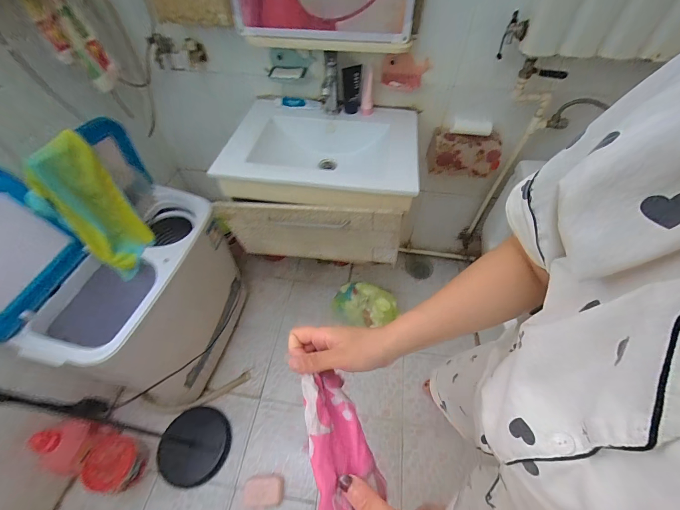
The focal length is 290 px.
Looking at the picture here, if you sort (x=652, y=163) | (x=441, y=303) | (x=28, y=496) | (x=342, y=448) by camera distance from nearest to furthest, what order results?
1. (x=652, y=163)
2. (x=342, y=448)
3. (x=441, y=303)
4. (x=28, y=496)

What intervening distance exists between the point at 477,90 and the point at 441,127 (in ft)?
0.525

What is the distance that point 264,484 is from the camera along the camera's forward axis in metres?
1.037

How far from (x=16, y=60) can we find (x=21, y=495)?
114.7 centimetres

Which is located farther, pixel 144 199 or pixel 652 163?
pixel 144 199

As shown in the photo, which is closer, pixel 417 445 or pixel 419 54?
pixel 419 54

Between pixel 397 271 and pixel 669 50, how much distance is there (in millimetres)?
1185

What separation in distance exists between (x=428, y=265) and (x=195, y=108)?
1.320m

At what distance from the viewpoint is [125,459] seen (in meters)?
1.014

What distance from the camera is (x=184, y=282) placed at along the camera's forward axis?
110.8 centimetres

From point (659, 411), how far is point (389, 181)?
118.7 centimetres

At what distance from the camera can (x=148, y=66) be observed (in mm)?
949

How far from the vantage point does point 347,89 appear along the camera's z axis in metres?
1.071

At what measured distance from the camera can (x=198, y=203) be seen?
1031 mm

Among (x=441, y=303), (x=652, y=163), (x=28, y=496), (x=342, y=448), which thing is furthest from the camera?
(x=28, y=496)

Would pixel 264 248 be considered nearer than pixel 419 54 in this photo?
No

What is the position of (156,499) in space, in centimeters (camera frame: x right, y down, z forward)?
(-63.4, 84.5, 101.6)

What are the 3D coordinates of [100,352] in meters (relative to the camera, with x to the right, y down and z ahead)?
(-0.596, 0.244, 0.733)

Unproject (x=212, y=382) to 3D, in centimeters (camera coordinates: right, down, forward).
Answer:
(-54.5, 54.7, 125.9)

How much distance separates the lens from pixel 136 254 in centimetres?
85.6

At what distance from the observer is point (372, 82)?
958 mm

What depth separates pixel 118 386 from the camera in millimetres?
1030

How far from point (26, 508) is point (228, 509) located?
573 mm
